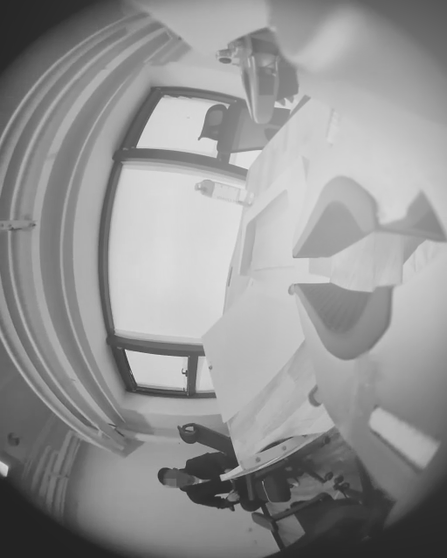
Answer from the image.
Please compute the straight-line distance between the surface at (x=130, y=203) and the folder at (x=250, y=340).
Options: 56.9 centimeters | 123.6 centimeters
123.6 centimeters
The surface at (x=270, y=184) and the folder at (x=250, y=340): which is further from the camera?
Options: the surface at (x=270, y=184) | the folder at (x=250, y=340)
the surface at (x=270, y=184)
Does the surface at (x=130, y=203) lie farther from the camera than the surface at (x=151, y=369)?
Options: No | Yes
No
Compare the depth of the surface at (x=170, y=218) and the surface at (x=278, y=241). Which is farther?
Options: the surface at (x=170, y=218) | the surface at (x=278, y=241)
the surface at (x=170, y=218)
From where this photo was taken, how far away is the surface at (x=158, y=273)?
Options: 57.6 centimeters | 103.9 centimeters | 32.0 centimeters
103.9 centimeters
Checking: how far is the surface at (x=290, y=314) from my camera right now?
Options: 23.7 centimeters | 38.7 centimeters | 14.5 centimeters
23.7 centimeters
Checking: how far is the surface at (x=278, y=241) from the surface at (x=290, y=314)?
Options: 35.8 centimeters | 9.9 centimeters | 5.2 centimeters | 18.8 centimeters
18.8 centimeters
